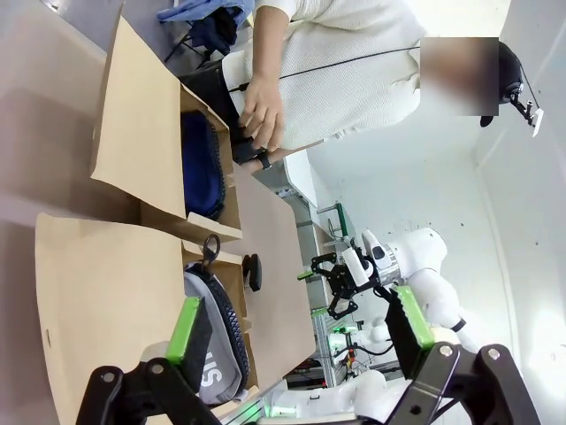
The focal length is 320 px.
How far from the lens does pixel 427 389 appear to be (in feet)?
0.25

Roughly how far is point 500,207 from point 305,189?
257.3cm

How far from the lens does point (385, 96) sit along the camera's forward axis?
2.666 ft

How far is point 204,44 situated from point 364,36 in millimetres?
1748

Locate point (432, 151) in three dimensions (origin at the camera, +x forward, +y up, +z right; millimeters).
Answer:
(3513, 783, 1789)

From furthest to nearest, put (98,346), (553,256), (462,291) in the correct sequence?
(462,291) > (553,256) > (98,346)

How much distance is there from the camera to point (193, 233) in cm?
46.6

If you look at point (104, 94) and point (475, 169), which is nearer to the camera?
point (104, 94)

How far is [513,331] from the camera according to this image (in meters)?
2.69

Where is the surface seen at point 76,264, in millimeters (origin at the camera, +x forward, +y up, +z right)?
(251, -43, -190)

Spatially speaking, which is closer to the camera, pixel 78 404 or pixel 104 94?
pixel 78 404

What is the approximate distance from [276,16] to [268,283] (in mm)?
690

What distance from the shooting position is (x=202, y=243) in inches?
19.51

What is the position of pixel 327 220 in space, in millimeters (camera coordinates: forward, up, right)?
(2482, -22, 349)

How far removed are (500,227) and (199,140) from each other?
3541mm

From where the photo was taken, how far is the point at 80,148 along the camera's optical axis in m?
0.36

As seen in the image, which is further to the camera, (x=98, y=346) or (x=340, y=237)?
(x=340, y=237)

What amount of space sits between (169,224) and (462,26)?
2.84 m

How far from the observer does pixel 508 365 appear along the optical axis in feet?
0.26

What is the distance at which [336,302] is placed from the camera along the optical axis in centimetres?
68.2

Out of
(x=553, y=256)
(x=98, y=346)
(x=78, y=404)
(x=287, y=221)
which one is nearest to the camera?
(x=78, y=404)

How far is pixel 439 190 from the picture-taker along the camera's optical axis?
3617 mm

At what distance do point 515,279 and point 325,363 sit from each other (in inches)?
89.42
